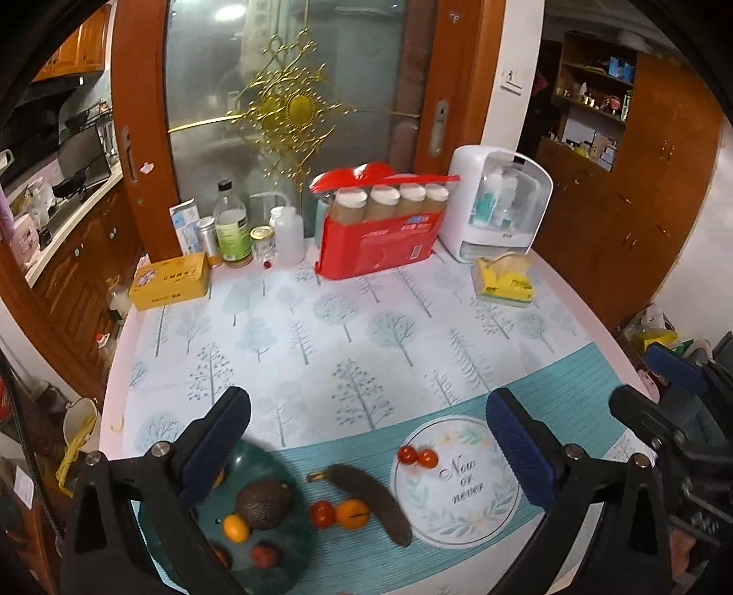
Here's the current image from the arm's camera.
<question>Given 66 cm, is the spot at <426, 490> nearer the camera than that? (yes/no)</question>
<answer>Yes</answer>
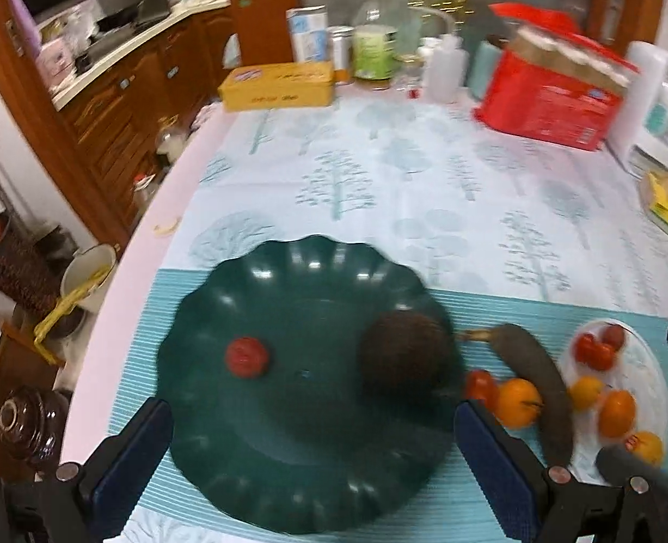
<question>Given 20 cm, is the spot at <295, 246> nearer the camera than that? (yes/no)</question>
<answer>No</answer>
